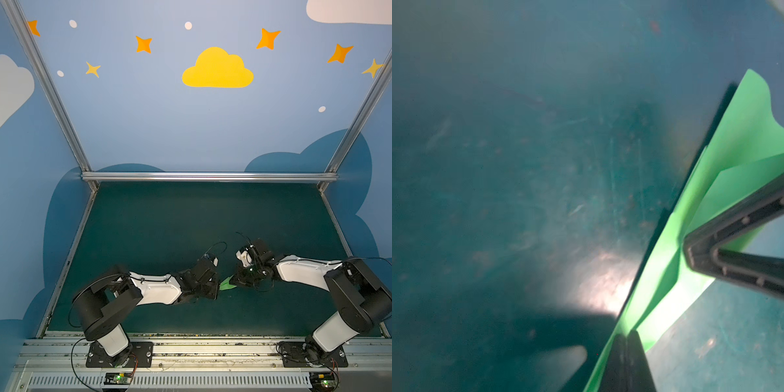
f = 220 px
| shallower of the spot at [724, 362] and the spot at [503, 194] | the spot at [503, 194] |
| the green paper at [740, 152] depth estimate | 12.2 centimetres |
| the spot at [644, 61]–the spot at [499, 170] distance | 8.5 centimetres |
| the spot at [538, 208] distance to camera | 9.2 centimetres |
| the spot at [499, 170] depth from viewpoint | 8.9 centimetres |
| range the green paper at [740, 152] to the spot at [503, 194] | 13.1 centimetres |
| the spot at [673, 85] depth value | 11.3 centimetres |
